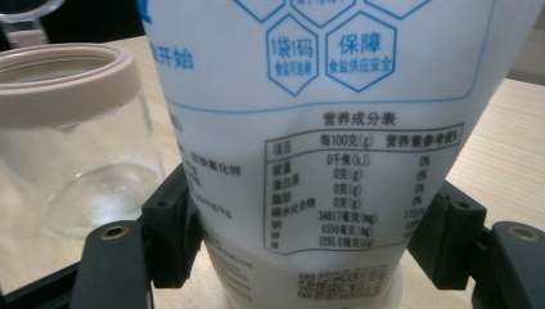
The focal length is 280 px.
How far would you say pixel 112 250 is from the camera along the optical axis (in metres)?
0.06

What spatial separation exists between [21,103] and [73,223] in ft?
0.24

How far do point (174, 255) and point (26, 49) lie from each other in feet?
0.54

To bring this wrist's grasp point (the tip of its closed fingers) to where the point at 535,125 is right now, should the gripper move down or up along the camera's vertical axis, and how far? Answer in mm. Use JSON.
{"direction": "up", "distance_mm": 35}

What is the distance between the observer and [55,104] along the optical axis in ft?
0.39

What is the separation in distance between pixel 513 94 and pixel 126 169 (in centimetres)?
37.8

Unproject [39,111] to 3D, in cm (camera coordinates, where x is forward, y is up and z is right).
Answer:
(11.7, 1.9, -9.8)

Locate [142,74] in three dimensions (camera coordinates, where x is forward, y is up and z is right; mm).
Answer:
(377, 111, -176)

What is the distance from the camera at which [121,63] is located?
0.474ft

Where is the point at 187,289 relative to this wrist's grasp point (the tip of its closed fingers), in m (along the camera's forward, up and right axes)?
(0.028, -0.059, -0.052)

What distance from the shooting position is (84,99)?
0.13 metres

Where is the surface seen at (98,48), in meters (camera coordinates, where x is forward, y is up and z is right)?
(0.161, 0.062, -0.101)

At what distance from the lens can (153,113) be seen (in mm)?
285

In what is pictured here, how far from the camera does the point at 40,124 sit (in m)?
0.12

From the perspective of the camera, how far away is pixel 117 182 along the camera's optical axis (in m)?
0.16

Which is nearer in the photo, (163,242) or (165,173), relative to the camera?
(163,242)

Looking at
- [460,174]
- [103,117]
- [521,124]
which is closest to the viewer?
[103,117]

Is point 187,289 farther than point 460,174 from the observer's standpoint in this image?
No

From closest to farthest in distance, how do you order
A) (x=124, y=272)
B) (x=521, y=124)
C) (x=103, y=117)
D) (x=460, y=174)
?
(x=124, y=272)
(x=103, y=117)
(x=460, y=174)
(x=521, y=124)

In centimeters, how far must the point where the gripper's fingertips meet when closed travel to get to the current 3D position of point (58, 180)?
12.0

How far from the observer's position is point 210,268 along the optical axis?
5.89 inches

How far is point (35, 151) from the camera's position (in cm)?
12.8

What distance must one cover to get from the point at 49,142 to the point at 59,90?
0.03 meters

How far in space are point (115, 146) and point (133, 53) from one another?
371 millimetres

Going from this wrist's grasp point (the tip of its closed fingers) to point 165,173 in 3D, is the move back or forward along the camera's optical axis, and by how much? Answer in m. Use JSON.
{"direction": "forward", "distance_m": 0.101}

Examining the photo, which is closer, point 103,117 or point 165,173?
point 103,117

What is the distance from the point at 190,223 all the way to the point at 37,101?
9.5 cm
